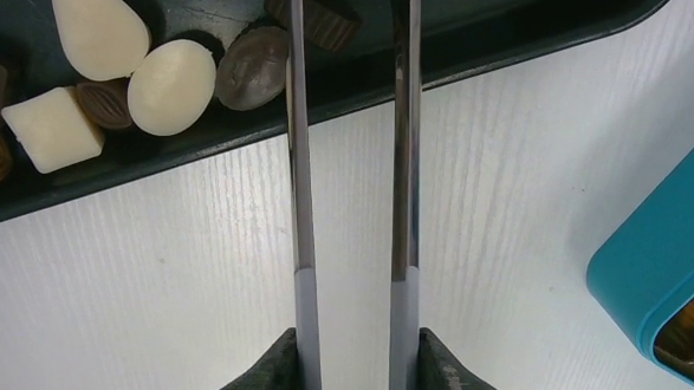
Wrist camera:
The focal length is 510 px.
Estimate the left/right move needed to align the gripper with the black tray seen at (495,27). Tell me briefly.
5.4 cm right, approximately.
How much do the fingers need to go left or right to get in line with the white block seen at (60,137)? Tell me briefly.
11.5 cm left.
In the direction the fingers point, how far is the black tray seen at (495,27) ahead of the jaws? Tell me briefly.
12.0 cm along the approach axis.
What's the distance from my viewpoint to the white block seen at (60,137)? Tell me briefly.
19.5 cm or so.
